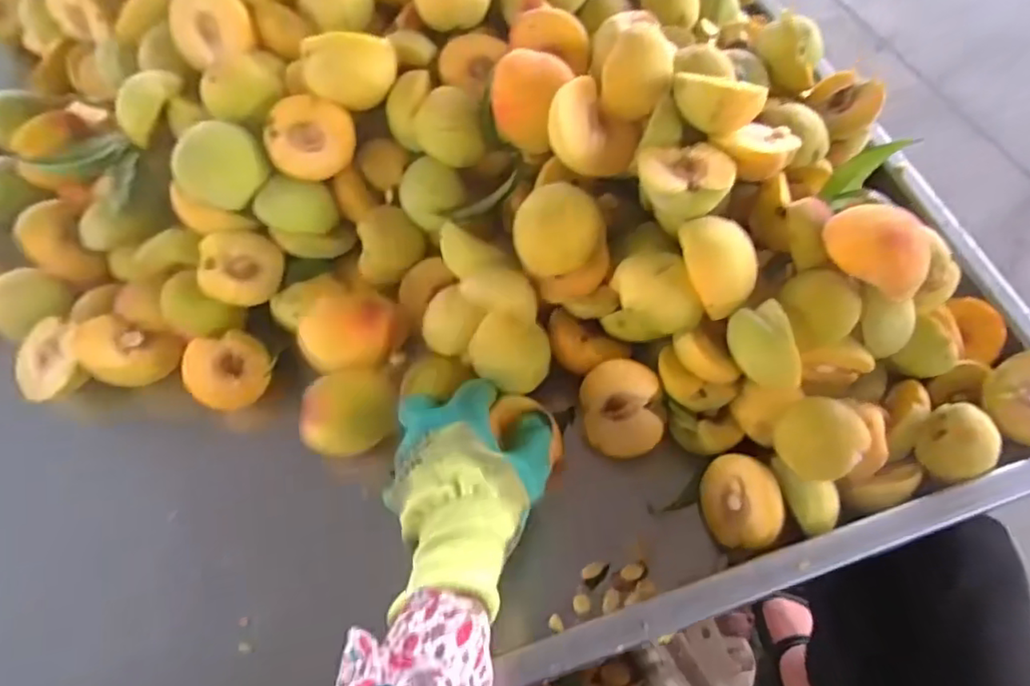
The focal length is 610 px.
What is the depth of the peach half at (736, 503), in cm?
42.8
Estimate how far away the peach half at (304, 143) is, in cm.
46.7
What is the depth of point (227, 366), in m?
0.45
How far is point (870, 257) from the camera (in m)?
0.37
